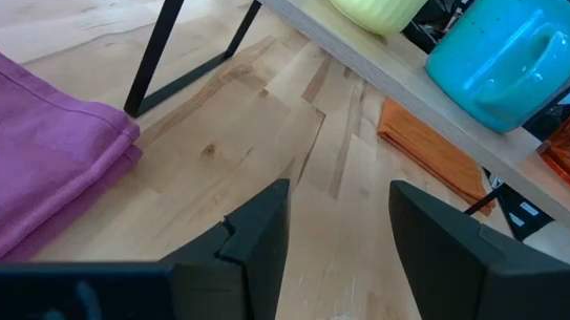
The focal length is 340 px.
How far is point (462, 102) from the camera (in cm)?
32.8
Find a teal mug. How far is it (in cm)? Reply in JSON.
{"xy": [525, 42], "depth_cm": 27.5}
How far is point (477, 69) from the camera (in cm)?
30.8
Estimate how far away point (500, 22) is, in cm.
28.9
